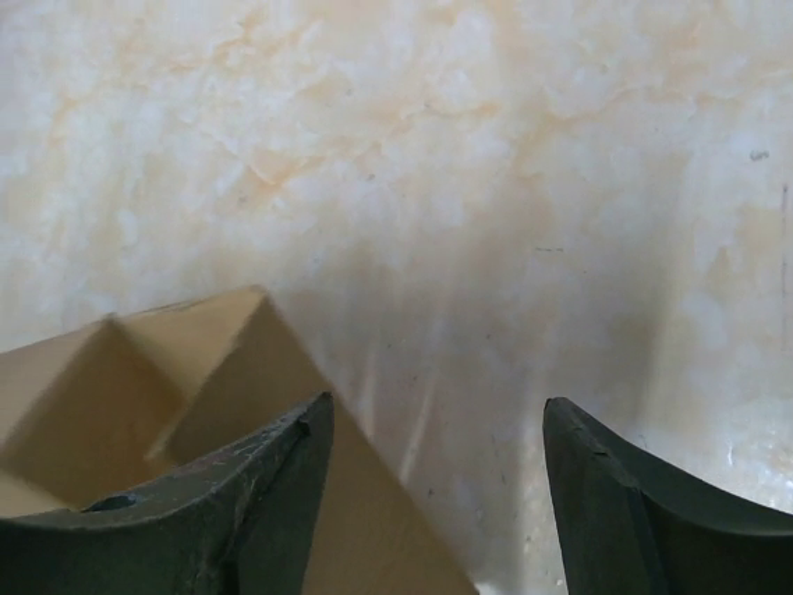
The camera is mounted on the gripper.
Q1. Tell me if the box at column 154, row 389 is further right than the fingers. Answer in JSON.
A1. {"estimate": false}

